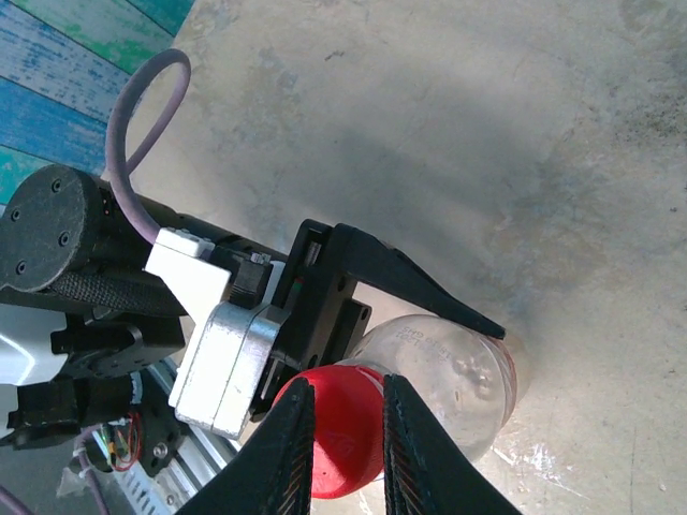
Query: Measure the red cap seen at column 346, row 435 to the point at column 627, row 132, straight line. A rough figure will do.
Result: Around 31 centimeters
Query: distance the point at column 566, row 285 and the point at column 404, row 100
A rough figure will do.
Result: Around 21 centimeters
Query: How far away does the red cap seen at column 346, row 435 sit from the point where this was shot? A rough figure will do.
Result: Around 10 centimeters
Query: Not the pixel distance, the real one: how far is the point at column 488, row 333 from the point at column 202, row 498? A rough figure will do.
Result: Around 16 centimeters
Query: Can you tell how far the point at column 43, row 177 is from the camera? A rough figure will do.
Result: Around 18 centimeters
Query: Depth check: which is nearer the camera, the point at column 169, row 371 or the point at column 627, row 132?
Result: The point at column 627, row 132
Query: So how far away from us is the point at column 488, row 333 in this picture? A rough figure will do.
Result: Around 18 centimeters
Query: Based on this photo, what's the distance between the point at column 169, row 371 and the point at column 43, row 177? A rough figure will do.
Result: Around 34 centimeters
